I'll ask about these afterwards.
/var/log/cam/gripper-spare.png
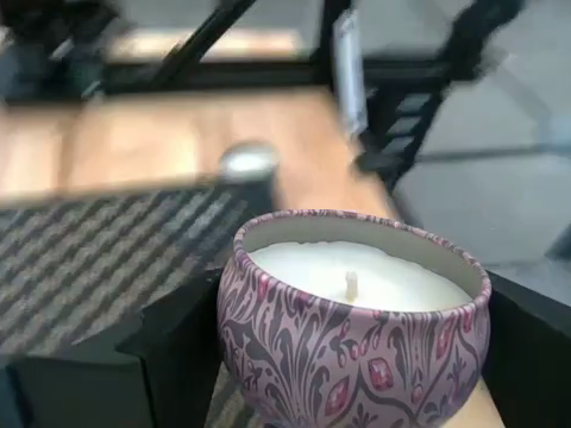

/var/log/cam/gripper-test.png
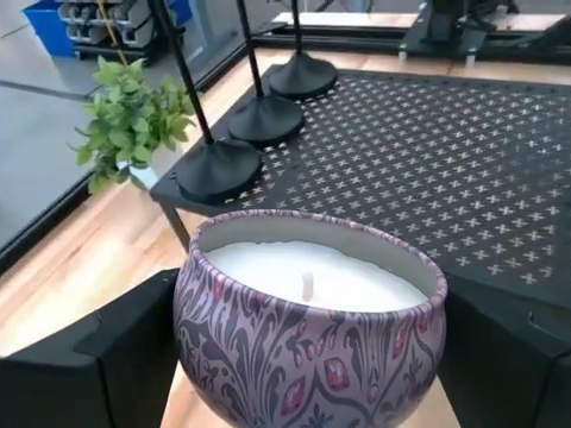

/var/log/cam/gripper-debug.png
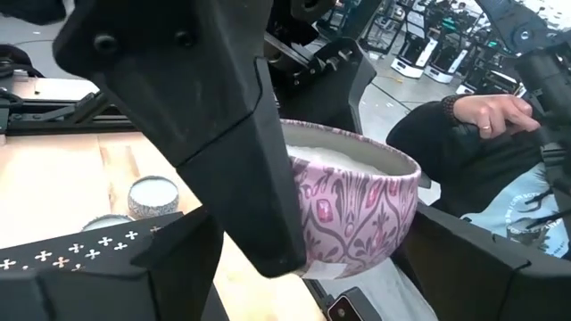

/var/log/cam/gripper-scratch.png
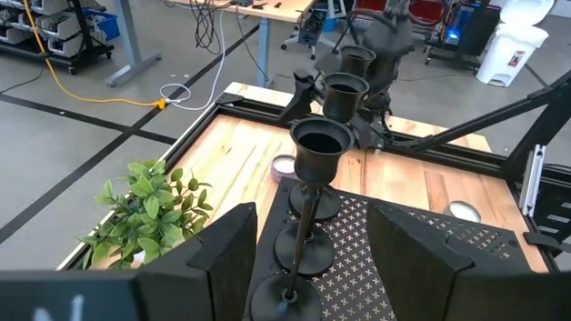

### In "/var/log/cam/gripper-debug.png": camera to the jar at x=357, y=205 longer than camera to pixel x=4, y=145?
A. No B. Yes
A

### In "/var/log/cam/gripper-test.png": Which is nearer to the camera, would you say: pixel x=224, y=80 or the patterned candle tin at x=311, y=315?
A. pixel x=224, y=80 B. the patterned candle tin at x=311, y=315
B

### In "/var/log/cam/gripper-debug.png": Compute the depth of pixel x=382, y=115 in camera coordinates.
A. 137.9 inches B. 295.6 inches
A

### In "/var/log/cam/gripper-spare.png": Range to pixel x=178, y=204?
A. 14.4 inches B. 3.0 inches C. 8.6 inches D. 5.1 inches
C

